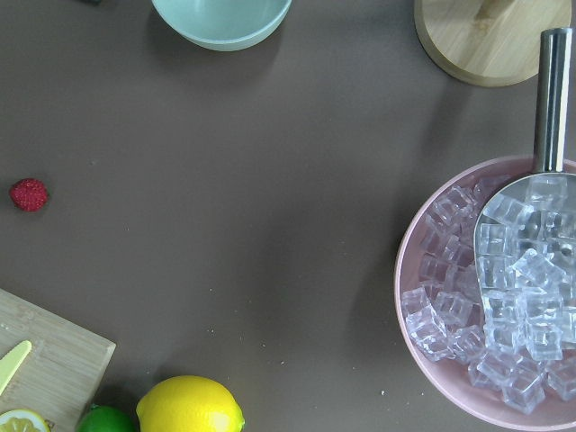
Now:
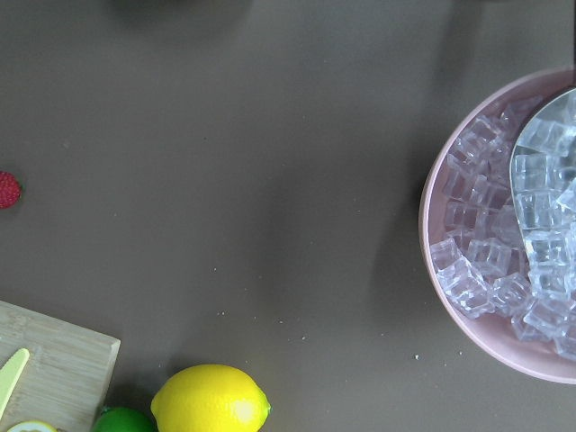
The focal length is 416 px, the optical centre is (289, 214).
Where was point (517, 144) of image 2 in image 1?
[483, 213]
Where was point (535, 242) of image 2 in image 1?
[492, 300]
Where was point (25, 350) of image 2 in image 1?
[28, 342]
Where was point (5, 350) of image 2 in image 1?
[10, 340]
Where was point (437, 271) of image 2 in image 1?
[407, 315]
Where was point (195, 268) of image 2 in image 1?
[193, 287]
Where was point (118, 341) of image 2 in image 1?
[114, 345]
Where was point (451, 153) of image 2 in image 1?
[429, 213]
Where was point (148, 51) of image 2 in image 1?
[179, 92]
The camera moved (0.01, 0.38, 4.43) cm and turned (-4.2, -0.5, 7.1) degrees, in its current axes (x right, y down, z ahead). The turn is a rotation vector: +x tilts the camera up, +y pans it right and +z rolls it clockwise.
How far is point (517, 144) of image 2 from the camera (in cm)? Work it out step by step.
Same point in image 1: (483, 213)
Lens distortion: small
With the camera's turn undone = (483, 213) rotated by (4.2, 0.5, -7.1) degrees = (485, 158)
Parallax in x = 485 − 517 = -32 px
Pixels from centre = 485 − 289 = 196 px
Depth = (focal length × move right − pixels from centre × move ahead) / parallax = (416 × 0.01 − 196 × 4.43) / (-32) = (4.16 − 868.28) / (-32) = -864.12 / (-32) = 27.0 cm
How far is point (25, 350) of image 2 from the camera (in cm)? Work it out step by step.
Same point in image 1: (28, 342)
Lens distortion: small
With the camera's turn undone = (28, 342) rotated by (4.2, 0.5, -7.1) degrees = (54, 339)
Parallax in x = 54 − 25 = 29 px
Pixels from centre = 54 − 289 = -235 px
Depth = (focal length × move right − pixels from centre × move ahead) / parallax = (416 × 0.01 − (-235) × 4.43) / 29 = (4.16 − (-1041.05)) / 29 = 1045.21 / 29 = 36.0 cm
